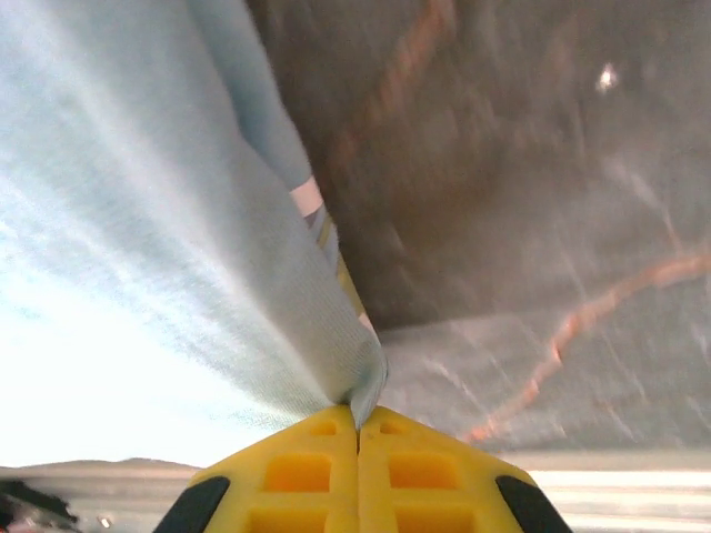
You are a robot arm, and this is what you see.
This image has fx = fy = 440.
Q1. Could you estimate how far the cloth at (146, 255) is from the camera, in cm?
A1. The depth is 8.6 cm.

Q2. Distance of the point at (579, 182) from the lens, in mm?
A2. Roughly 69 mm.

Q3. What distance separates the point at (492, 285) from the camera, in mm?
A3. The camera is 89 mm from the point at (492, 285).

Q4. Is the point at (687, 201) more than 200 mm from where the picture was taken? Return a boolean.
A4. False

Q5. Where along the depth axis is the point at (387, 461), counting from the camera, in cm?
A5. Maybe 6.8 cm.

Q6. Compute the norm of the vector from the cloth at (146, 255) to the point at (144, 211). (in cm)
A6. ~1.2 cm

